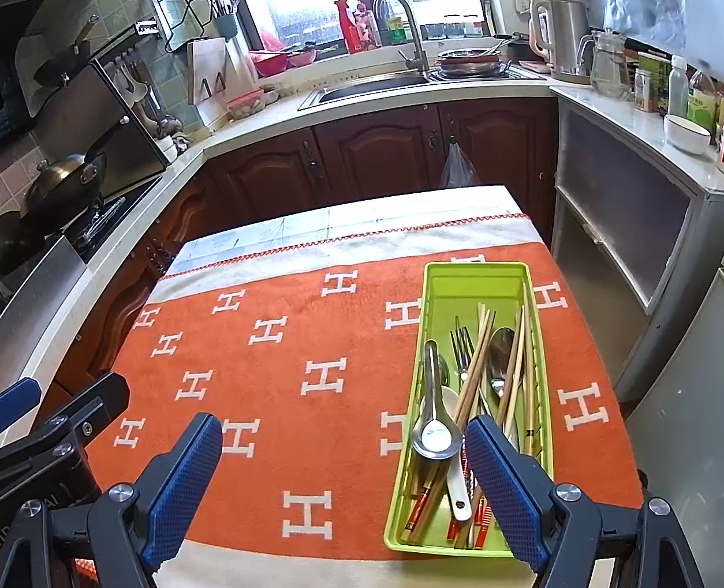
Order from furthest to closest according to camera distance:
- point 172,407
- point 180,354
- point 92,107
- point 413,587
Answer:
point 92,107 → point 180,354 → point 172,407 → point 413,587

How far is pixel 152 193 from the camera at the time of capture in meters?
0.79

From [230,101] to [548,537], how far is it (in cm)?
153.8

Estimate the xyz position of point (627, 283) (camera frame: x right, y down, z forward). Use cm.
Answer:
(60.2, -4.0, 64.1)

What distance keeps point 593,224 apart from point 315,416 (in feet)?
2.85

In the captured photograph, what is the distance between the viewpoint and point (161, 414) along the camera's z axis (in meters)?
0.38

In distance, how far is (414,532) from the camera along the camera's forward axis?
0.739 feet

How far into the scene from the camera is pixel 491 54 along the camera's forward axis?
36.41 inches

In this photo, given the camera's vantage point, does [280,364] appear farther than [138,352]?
No

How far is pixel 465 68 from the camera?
97.2cm

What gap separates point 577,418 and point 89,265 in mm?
832

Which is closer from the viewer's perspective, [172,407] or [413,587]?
[413,587]

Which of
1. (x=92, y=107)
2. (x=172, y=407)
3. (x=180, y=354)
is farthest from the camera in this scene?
(x=92, y=107)

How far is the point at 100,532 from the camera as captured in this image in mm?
50

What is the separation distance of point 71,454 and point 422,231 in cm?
51.6

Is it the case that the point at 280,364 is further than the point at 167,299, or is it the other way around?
the point at 167,299

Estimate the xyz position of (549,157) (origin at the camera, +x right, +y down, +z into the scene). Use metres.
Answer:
(0.605, -0.450, 0.974)

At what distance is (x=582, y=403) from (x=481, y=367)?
11.1 cm

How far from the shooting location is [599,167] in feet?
2.33

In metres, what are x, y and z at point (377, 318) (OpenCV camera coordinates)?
(0.019, 0.029, 0.421)

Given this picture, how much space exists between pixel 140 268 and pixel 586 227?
1.09 meters

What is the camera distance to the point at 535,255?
445mm

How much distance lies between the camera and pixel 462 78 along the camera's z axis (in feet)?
3.12
